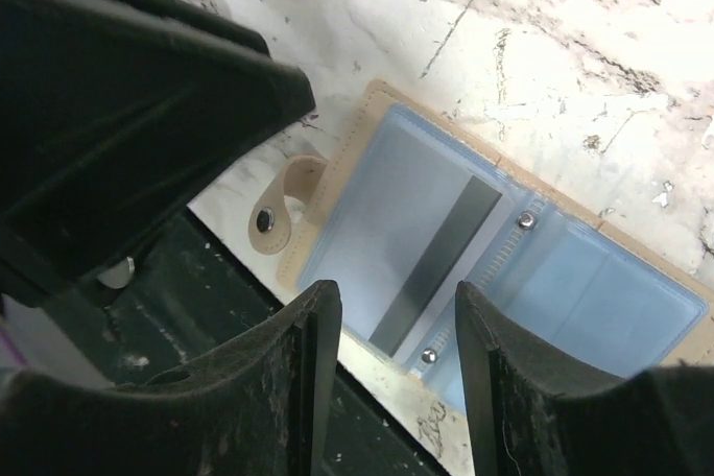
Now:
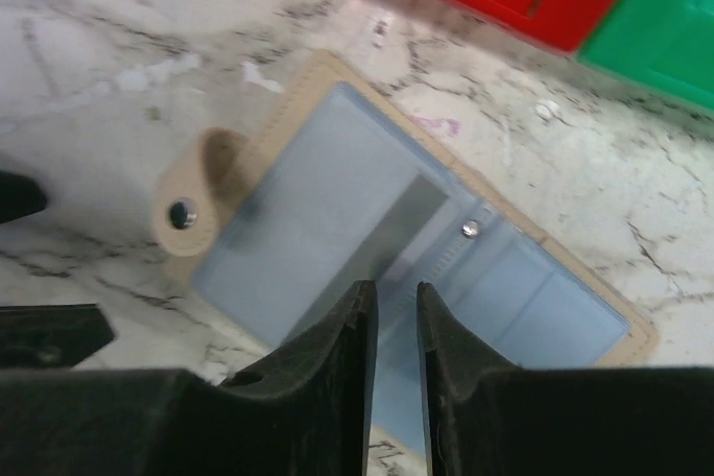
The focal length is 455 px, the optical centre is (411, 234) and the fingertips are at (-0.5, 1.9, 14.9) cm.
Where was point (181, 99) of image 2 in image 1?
[627, 135]
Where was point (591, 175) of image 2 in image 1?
out of view
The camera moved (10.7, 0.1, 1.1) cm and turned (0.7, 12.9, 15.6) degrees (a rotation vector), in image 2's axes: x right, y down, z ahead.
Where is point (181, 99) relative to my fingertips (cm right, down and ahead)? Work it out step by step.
Match in image 1: (627, 135)
Lens distortion: small
Corrected for the turn = (627, 135) rotated by (-0.7, -12.9, -15.6) degrees = (482, 110)
Shift in x = 482 − 181 = 301 px
Pixels from centre = 482 − 411 = 71 px
Depth = (focal length × move right − pixels from centre × move ahead) ÷ shift = (455 × 10.7 − 71 × 1.1) ÷ 301 = (4868.5 − 78.1) ÷ 301 = 4790.4 ÷ 301 = 15.9 cm
Right of the camera ≈ -8.2 cm
Down from the camera ≈ -4.8 cm
From the fingertips = (right, down, depth) − fingertips = (-8.2, -4.8, 15.9) − (-0.5, 1.9, 14.9) = (-7.7, -6.7, 1.0) cm
Between the fingers? no
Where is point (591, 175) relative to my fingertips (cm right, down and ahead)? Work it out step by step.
Match in image 1: out of view, so can't triangulate
Depth by eye ≈ 15.8 cm
Right of the camera = (x − centre x) × depth ÷ focal length = (591 − 411) × 15.8 ÷ 455 = 6.3 cm
Down from the camera = (y − centre y) × depth ÷ focal length = (175 − 234) × 15.8 ÷ 455 = -2.0 cm
From the fingertips = (right, down, depth) − fingertips = (6.3, -2.0, 15.8) − (-0.5, 1.9, 14.9) = (6.8, -3.9, 0.9) cm
Between the fingers? no
